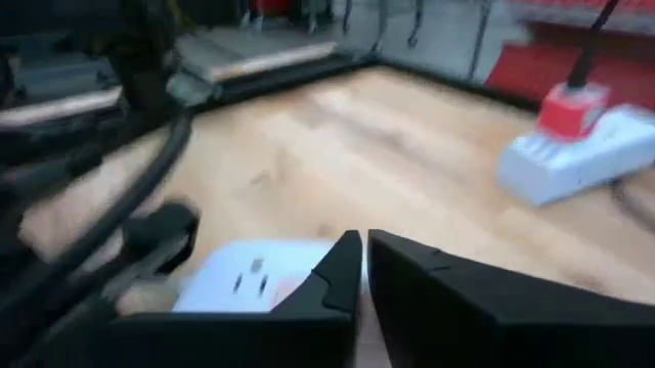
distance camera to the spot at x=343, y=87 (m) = 0.505
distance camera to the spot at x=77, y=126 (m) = 0.372
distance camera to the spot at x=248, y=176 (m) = 0.316
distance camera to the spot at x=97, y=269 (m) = 0.153
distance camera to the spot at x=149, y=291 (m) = 0.210
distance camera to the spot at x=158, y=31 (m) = 0.362
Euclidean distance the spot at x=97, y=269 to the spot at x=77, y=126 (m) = 0.302
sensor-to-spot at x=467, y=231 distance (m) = 0.248
